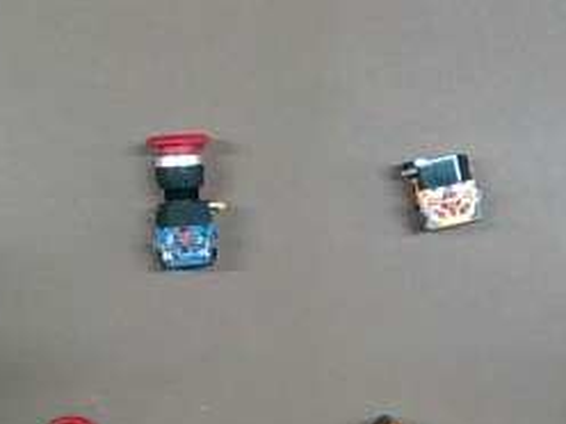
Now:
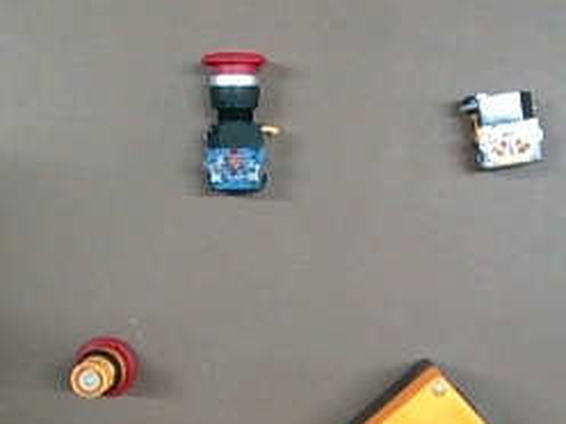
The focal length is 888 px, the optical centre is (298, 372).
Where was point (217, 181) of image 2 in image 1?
[169, 259]
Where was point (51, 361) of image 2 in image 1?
out of view
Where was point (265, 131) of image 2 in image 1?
[212, 207]
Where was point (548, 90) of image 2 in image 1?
[484, 149]
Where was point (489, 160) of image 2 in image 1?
[432, 222]
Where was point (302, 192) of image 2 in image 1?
[252, 262]
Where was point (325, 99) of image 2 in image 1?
[268, 171]
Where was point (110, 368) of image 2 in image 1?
out of view
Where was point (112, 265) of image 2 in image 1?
[70, 345]
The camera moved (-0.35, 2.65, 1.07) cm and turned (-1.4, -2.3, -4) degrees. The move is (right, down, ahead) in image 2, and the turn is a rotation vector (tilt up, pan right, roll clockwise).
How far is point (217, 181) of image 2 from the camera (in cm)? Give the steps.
Match in image 1: (169, 259)
Lens distortion: small
Corrected for the turn = (169, 259) rotated by (1.4, 2.3, 4) degrees = (214, 230)
Disparity in y = 230 - 181 = 49 px
Pixels from centre = 230 - 372 = -142 px
Depth = (focal length * move down - pixels from centre * move ahead) / disparity = (888 * 2.65 - (-142) * 1.07) / 49 = (2353.2 - (-151.94)) / 49 = 2505.14 / 49 = 51.1 cm
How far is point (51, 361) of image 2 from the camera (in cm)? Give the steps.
Match in image 1: out of view, so can't triangulate
Estimated depth ~ 56.2 cm
